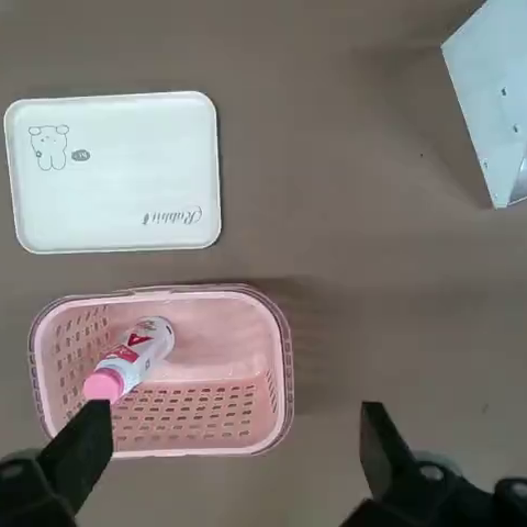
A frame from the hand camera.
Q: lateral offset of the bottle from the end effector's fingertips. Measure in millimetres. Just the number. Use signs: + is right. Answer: -145
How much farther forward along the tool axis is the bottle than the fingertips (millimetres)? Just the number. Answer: 374
